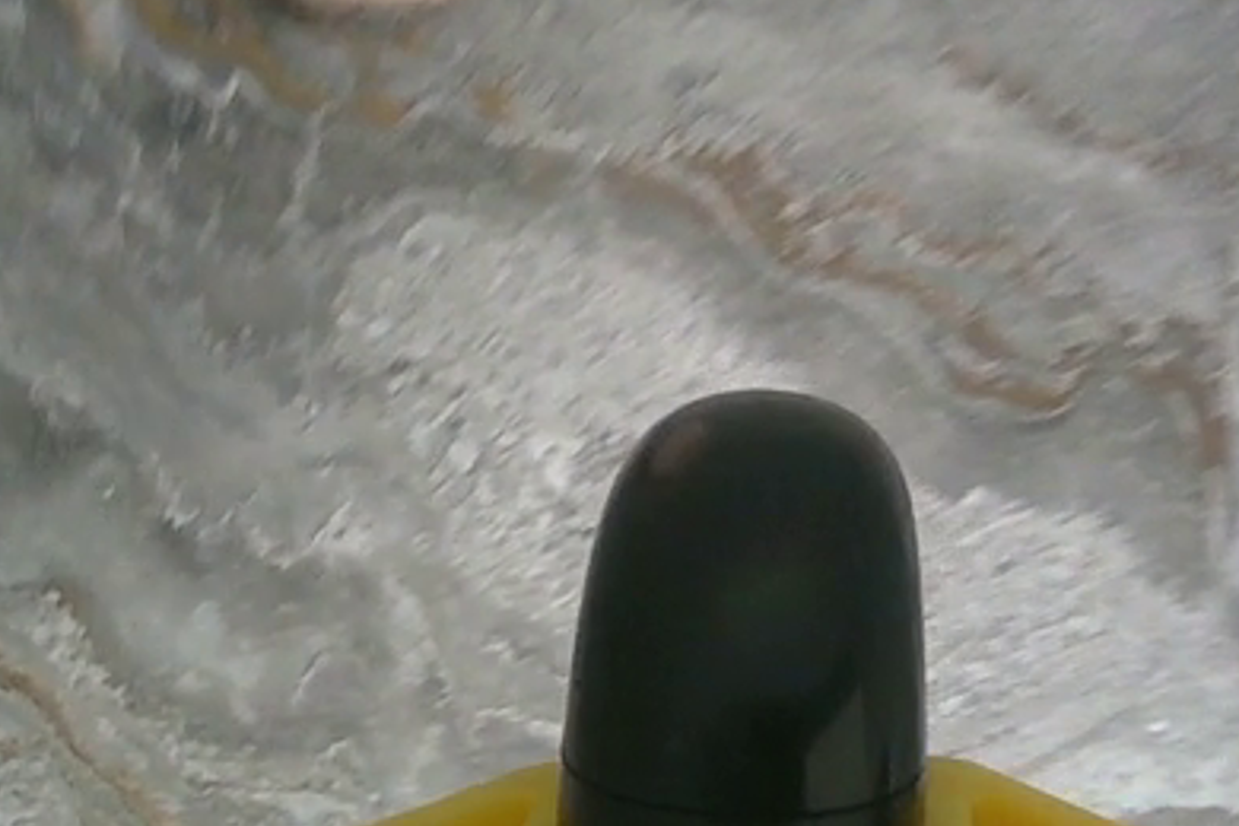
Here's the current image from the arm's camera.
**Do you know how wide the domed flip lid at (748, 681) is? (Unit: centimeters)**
2.0 cm.

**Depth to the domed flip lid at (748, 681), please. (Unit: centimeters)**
6.5 cm.

